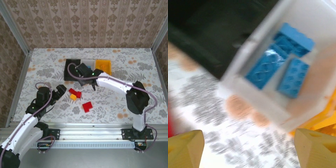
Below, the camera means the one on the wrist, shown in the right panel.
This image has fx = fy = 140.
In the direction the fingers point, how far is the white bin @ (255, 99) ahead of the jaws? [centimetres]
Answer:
9 centimetres
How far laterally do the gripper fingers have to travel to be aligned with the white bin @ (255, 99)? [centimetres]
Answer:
right by 1 centimetre
